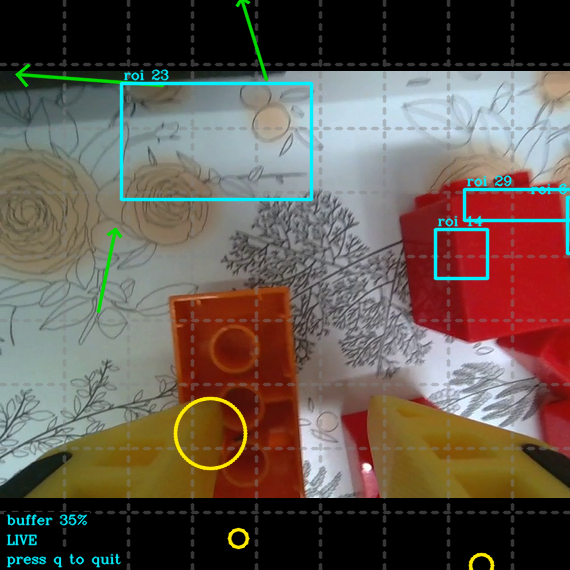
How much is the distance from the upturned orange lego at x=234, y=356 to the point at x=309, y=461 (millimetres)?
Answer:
52 mm
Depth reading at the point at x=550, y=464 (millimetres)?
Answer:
58 mm
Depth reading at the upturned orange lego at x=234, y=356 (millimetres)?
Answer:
96 mm
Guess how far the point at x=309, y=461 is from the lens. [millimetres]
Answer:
119 mm
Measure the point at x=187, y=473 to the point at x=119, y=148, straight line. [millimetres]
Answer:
96 mm
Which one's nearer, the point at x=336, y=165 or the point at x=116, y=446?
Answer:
the point at x=116, y=446
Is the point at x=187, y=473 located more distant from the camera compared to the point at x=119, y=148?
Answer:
no
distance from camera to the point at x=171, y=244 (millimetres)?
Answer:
111 mm
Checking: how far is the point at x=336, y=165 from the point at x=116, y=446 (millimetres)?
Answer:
100 mm
